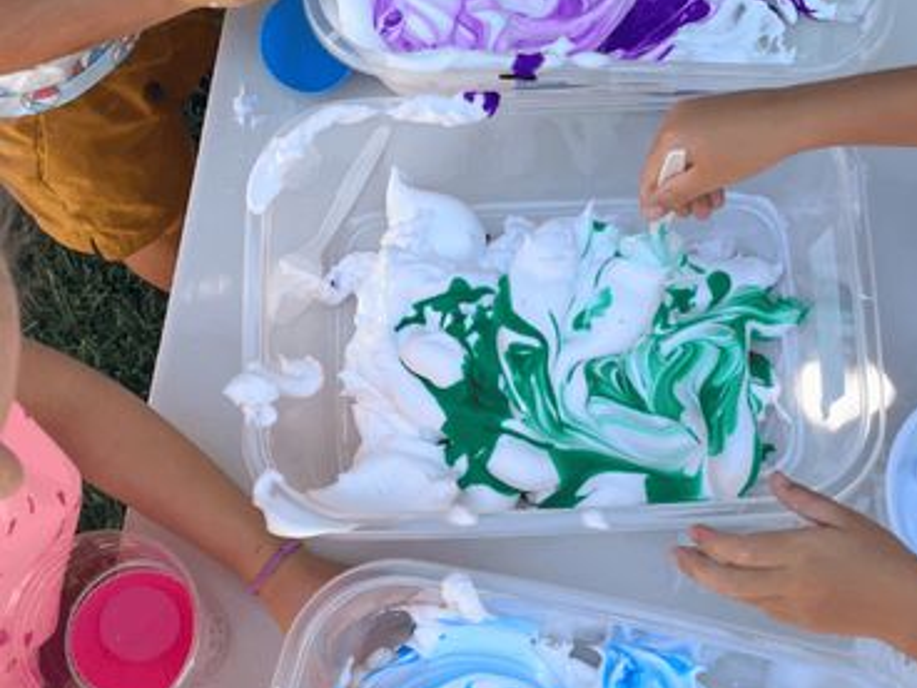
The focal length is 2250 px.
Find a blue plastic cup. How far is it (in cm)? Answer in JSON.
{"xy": [297, 48], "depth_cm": 118.5}
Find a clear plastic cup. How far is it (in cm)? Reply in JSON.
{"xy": [123, 634], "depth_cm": 108.4}
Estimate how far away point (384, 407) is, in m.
1.12
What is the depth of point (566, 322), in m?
1.13
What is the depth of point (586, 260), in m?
1.14
